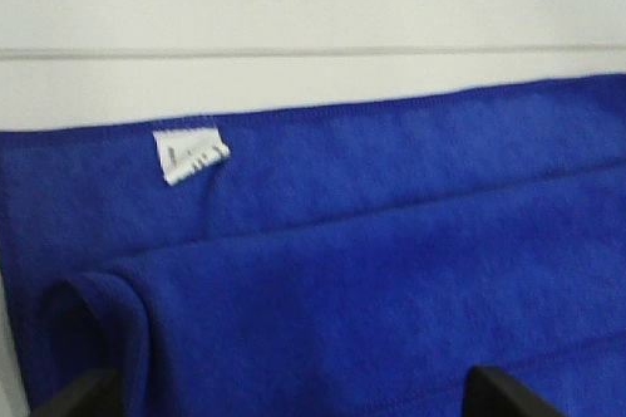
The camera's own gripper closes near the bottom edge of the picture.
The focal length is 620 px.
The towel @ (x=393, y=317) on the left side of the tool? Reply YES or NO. NO.
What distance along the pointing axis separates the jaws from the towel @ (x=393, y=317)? 0.117m from the fingertips.
